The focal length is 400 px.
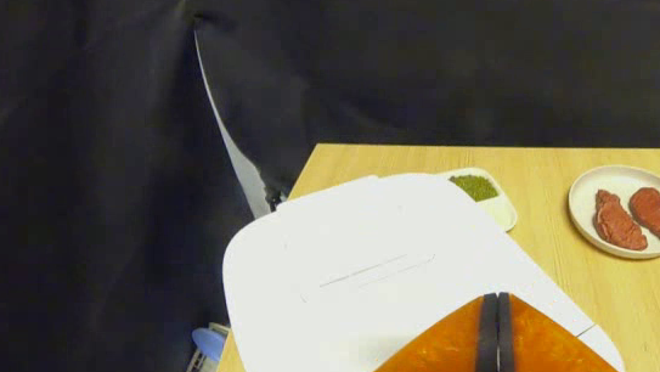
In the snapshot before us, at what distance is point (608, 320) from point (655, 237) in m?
0.178

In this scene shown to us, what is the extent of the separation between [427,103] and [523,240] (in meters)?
0.395

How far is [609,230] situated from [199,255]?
89.4 centimetres

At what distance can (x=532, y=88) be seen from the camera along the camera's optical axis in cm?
63.5

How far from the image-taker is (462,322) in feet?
0.421

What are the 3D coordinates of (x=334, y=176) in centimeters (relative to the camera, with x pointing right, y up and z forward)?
(0.8, 1.8, 69.7)

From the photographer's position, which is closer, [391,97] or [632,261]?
[632,261]

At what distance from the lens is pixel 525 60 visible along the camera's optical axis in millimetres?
599

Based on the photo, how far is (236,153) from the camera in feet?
3.441

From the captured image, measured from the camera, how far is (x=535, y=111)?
0.670 metres

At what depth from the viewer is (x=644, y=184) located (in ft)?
1.559

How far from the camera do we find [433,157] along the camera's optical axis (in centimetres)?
68.3

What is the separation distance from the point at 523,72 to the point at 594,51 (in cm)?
14.4

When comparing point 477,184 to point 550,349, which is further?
point 477,184

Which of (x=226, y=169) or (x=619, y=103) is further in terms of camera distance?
(x=226, y=169)

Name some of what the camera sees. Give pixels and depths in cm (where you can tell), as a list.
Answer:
- white rice cooker (373, 283)
- small dish (480, 190)
- plate (631, 210): 45.4 cm

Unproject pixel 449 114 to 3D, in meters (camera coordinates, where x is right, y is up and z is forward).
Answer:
(0.241, 0.166, 0.756)

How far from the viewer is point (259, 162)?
1075mm
